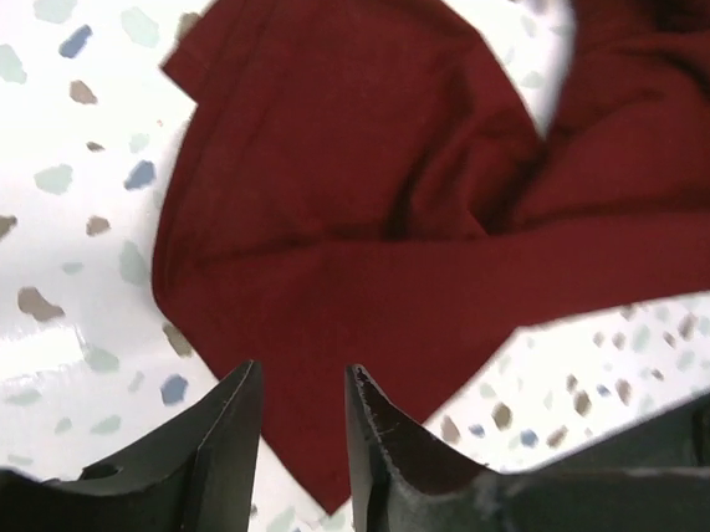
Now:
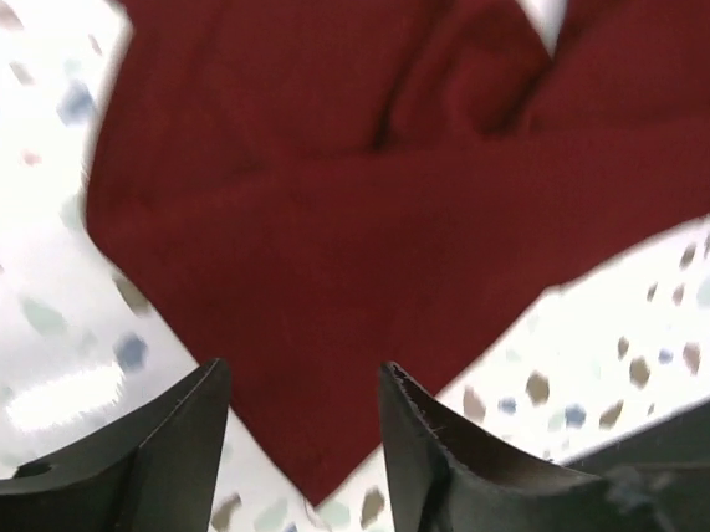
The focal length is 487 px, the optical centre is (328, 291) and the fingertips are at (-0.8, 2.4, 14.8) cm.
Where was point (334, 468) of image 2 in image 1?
[344, 483]
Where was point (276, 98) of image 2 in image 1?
[312, 175]
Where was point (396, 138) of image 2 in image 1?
[411, 217]
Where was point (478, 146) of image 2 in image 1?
[475, 229]
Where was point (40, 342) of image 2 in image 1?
[96, 381]
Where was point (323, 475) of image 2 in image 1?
[336, 489]
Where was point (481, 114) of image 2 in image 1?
[481, 200]
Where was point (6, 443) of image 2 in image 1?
[60, 463]
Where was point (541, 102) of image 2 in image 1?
[532, 196]
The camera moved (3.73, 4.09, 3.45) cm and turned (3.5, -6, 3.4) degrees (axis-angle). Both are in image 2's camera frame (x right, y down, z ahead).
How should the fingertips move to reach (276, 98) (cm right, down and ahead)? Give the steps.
Same point in image 1: (312, 175)
Lens distortion: small
Corrected for the turn = (312, 175) rotated by (-3.5, 6, -3.4) degrees = (357, 206)
Parallax in y = 206 − 98 = 108 px
Pixels from centre = 206 − 291 = -85 px
Depth = (focal length × move down − pixels from centre × move ahead) ÷ parallax = (487 × 4.09 − (-85) × 3.45) ÷ 108 = (1991.83 − (-293.25)) ÷ 108 = 2285.08 ÷ 108 = 21.2 cm
Right of the camera = (x − centre x) × depth ÷ focal length = (276 − 328) × 21.2 ÷ 487 = -2.3 cm
Down from the camera = (y − centre y) × depth ÷ focal length = (98 − 291) × 21.2 ÷ 487 = -8.4 cm
Offset = (right, down, depth) − fingertips = (-2.3, -8.4, 21.2) − (-0.8, 2.4, 14.8) = (-1.5, -10.8, 6.4) cm
Between the fingers? no
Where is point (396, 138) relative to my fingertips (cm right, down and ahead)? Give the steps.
Same point in image 1: (411, 217)
Lens distortion: small
Corrected for the turn = (411, 217) rotated by (-3.5, 6, -3.4) degrees = (460, 239)
Parallax in y = 239 − 138 = 101 px
Pixels from centre = 239 − 291 = -52 px
Depth = (focal length × move down − pixels from centre × move ahead) ÷ parallax = (487 × 4.09 − (-52) × 3.45) ÷ 101 = (1991.83 − (-179.4)) ÷ 101 = 2171.23 ÷ 101 = 21.5 cm
Right of the camera = (x − centre x) × depth ÷ focal length = (396 − 328) × 21.5 ÷ 487 = 3.0 cm
Down from the camera = (y − centre y) × depth ÷ focal length = (138 − 291) × 21.5 ÷ 487 = -6.8 cm
Offset = (right, down, depth) − fingertips = (3.0, -6.8, 21.5) − (-0.8, 2.4, 14.8) = (3.8, -9.2, 6.7) cm
Between the fingers? no
